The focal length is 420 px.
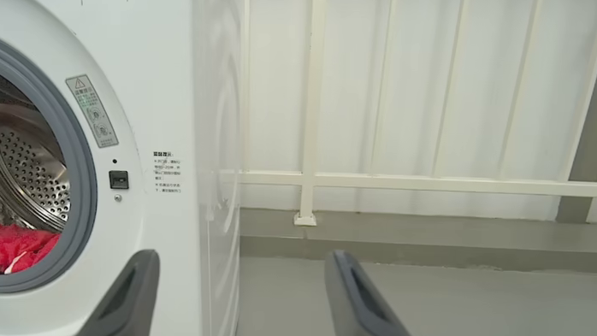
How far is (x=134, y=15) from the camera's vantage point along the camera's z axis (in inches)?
15.28

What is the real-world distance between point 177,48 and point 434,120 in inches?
41.03

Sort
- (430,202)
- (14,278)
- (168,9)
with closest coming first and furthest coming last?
(168,9), (14,278), (430,202)

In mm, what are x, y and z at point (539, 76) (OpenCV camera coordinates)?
(674, -257, 1316)

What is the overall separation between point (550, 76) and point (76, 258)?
1.343 m

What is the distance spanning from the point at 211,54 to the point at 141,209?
196mm

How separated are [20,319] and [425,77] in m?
1.157

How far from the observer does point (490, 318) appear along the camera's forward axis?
99.1cm

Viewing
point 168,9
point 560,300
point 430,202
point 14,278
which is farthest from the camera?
point 430,202

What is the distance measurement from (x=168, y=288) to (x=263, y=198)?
86.2cm

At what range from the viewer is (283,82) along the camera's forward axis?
121.8 centimetres

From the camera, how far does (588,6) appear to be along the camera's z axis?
1.270 m

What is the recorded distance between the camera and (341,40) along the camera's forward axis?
48.35 inches

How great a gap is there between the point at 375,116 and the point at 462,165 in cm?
31.1

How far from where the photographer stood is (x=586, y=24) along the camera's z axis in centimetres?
128.4

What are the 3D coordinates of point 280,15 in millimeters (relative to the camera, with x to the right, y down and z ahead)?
(-51, -414, 1172)

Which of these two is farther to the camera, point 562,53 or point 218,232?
point 562,53

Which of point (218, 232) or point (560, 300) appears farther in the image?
point (560, 300)

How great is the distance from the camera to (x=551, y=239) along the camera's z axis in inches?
50.24

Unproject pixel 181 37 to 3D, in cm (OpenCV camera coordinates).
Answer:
(-11.1, -12.5, 39.3)

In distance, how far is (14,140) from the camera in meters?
0.770

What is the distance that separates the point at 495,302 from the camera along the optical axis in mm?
1054

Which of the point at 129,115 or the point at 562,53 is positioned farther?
the point at 562,53
